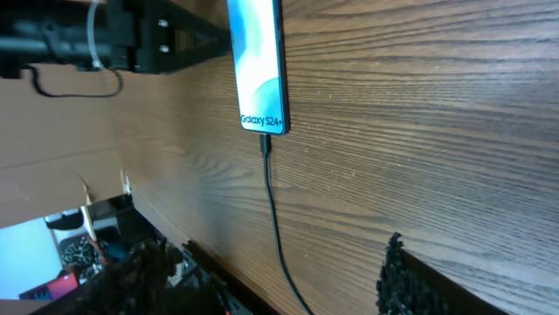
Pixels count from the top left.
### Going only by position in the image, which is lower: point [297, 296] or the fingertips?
point [297, 296]

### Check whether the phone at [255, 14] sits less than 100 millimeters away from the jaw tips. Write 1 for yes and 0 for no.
0

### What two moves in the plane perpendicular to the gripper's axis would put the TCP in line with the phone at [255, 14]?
left by 23 millimeters; up by 82 millimeters

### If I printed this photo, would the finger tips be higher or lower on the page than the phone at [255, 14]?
lower

